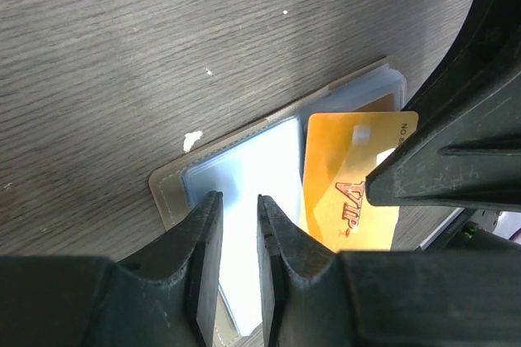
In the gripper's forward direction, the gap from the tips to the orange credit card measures 3.3 cm.
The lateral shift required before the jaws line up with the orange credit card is 5.4 cm right.
